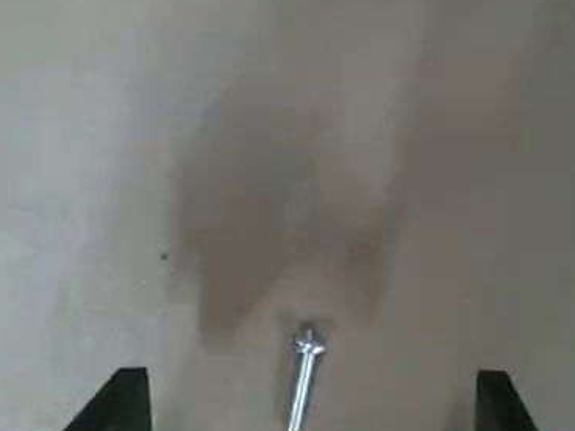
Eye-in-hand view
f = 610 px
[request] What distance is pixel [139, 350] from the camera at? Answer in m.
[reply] Roughly 0.182 m.
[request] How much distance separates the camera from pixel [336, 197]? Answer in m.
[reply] Roughly 0.164 m.
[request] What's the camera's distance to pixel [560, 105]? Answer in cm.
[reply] Roughly 15.1 cm.
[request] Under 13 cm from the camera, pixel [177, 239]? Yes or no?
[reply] No.
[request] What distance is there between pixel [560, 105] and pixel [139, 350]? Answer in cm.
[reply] Roughly 13.5 cm.
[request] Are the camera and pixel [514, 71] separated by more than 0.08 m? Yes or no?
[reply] Yes.
